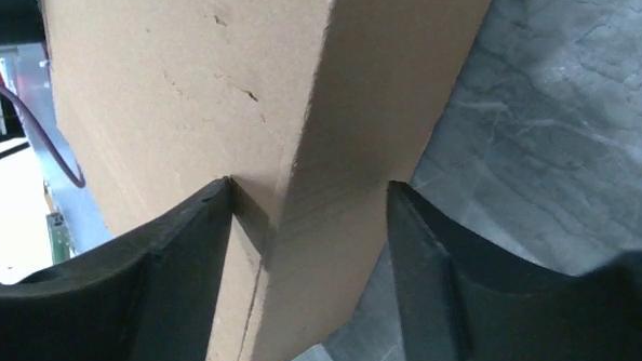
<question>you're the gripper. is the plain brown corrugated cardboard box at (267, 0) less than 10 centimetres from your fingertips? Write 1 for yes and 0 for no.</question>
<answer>1</answer>
